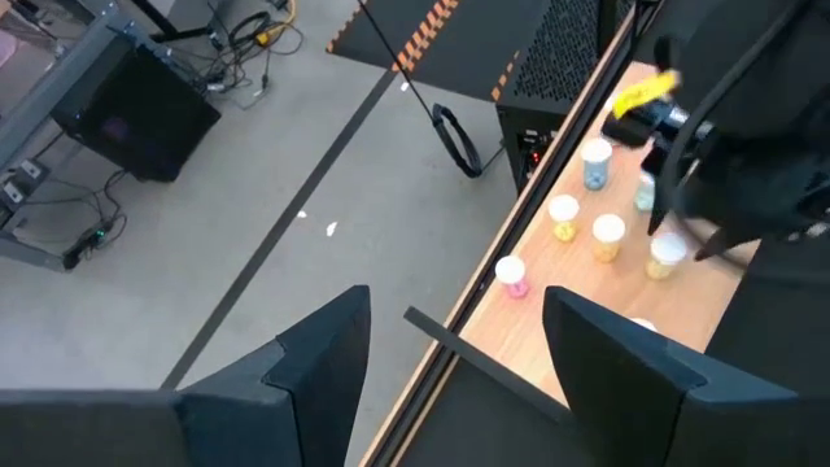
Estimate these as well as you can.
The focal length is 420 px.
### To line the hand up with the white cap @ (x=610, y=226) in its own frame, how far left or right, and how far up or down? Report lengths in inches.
Right by 6.4 inches, down by 2.5 inches

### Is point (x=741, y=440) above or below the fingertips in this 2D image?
Below

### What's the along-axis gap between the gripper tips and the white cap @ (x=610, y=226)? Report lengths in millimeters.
About 265 millimeters

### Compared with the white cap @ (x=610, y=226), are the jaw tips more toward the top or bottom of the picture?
Bottom

